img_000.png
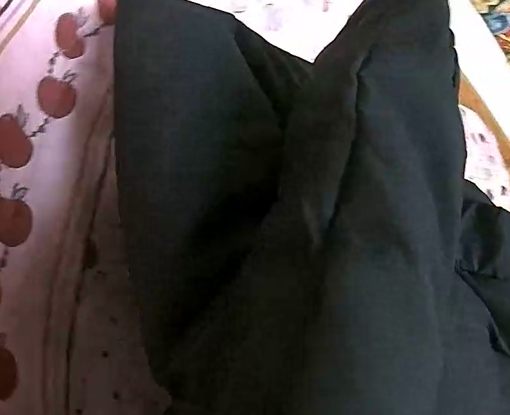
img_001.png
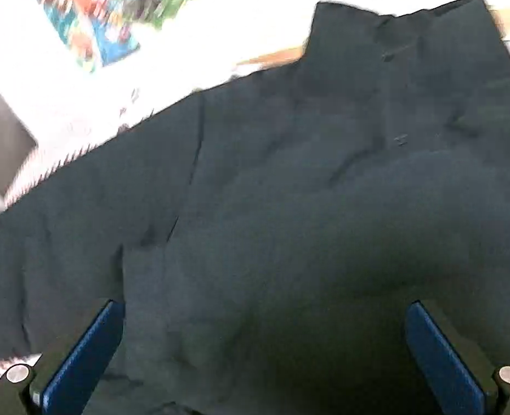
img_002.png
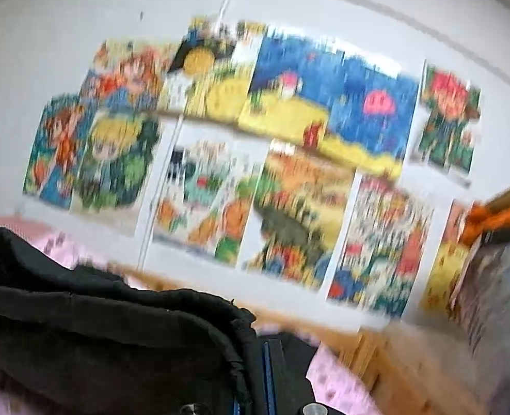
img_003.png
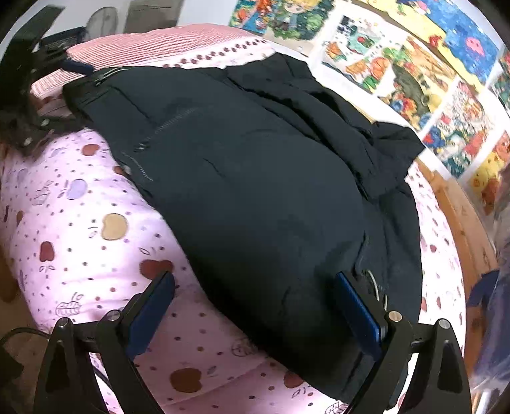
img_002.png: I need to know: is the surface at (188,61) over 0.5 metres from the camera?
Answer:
yes
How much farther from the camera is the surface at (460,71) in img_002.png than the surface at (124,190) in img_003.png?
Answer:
0.754 metres
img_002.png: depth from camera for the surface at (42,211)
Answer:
0.927 metres
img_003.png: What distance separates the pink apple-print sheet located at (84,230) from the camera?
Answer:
0.096 metres
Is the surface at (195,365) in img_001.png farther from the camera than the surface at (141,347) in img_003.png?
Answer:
yes
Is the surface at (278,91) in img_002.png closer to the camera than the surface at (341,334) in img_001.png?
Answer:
no
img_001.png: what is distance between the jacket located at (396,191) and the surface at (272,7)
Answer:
0.502 metres
